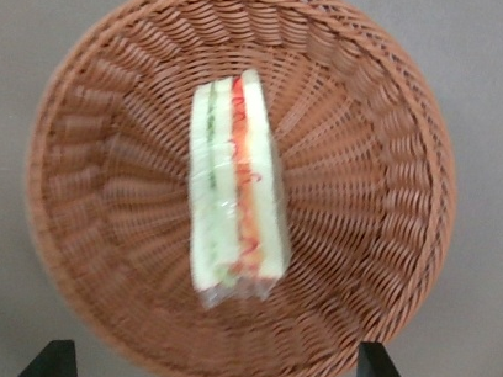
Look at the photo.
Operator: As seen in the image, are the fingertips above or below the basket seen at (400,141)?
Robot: below
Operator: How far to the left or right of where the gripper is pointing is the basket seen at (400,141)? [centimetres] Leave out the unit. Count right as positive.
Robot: 11.2
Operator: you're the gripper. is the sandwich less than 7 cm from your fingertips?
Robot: no
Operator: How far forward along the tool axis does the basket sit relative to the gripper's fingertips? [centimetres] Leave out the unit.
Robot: 17.6
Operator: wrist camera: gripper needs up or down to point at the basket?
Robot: up
